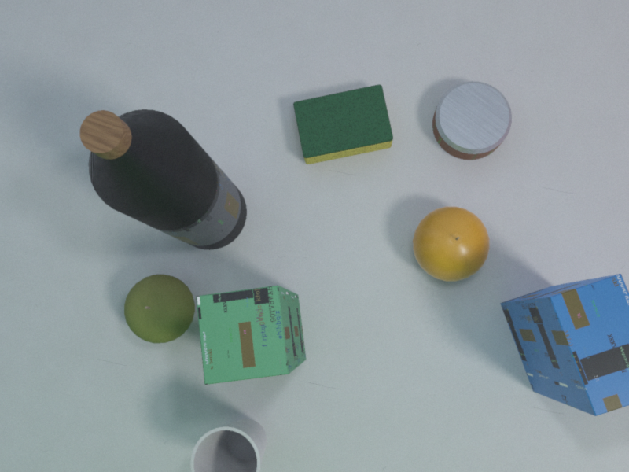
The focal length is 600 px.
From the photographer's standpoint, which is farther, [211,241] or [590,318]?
[211,241]

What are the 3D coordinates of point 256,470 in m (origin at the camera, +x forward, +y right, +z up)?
(0.561, -0.054, -0.219)

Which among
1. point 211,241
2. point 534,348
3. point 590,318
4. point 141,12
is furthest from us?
point 141,12

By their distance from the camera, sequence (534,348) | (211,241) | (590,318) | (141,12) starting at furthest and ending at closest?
1. (141,12)
2. (211,241)
3. (534,348)
4. (590,318)

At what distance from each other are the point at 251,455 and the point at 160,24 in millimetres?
528

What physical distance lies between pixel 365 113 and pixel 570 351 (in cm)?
33.5

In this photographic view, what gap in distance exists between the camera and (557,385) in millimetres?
563

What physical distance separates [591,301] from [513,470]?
0.816ft

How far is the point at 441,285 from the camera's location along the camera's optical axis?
683 mm

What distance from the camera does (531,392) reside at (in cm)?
66.1

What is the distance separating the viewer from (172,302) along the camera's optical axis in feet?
2.086

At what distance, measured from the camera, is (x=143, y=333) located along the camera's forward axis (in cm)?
63.8

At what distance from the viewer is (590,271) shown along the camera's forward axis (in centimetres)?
67.5

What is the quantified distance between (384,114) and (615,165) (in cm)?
27.2

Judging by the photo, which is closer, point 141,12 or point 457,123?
point 457,123

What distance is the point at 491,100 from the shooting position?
67.4 centimetres

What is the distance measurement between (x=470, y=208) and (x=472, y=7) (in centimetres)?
24.7

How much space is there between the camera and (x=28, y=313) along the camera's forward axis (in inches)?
27.94

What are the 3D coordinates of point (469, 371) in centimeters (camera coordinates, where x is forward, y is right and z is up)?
(66.8, 17.3, -15.1)

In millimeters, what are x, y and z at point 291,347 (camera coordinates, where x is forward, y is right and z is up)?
(543, -21, -101)

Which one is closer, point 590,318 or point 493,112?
point 590,318

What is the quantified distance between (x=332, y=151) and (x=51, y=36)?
39.3 cm

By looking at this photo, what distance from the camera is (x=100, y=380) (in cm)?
69.3
